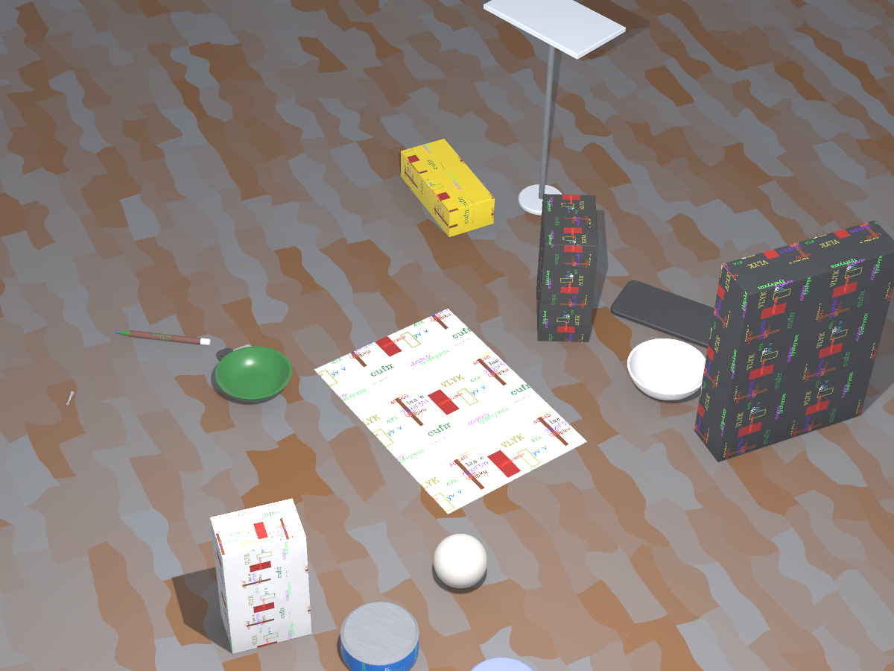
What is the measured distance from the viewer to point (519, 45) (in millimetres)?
2746

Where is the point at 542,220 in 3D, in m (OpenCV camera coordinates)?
(0.123, -0.148, 2.184)

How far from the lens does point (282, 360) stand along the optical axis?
216.3 cm

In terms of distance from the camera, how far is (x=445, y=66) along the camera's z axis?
2.697 m

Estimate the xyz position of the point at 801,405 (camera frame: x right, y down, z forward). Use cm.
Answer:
(43.0, 8.5, 207.0)

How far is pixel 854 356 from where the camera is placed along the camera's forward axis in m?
2.052

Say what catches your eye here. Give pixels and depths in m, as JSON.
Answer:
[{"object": "pen", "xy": [166, 337], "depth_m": 2.211}]

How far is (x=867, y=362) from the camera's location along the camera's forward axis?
2.071m

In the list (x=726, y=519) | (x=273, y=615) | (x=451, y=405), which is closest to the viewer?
(x=273, y=615)

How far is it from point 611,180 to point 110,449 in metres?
0.851

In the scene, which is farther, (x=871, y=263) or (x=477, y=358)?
(x=477, y=358)

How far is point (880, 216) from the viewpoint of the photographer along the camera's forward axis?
243.6 cm

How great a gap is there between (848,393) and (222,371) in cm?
78.0

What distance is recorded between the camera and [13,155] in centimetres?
250.5

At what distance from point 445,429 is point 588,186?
1.768ft

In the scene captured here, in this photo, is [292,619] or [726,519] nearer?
[292,619]

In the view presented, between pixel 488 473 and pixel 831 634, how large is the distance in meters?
0.444

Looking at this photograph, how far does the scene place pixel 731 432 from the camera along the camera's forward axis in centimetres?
204.7
